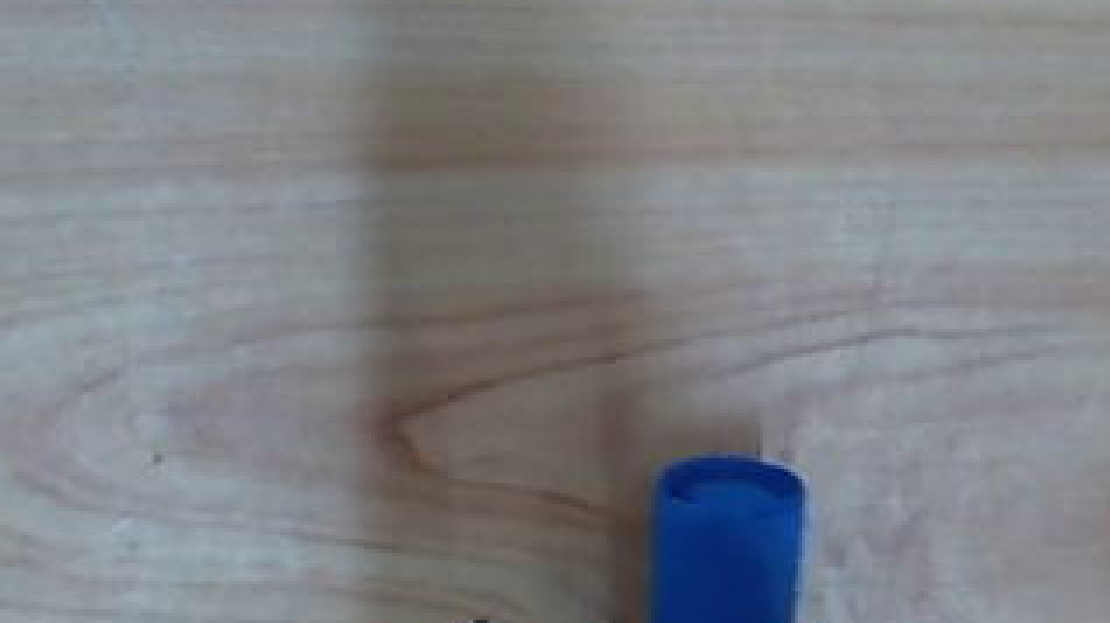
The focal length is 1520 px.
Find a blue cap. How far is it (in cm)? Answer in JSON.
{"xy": [733, 498], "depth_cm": 15.5}
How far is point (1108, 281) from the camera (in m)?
0.161
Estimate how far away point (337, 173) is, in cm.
14.8
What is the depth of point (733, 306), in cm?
15.7
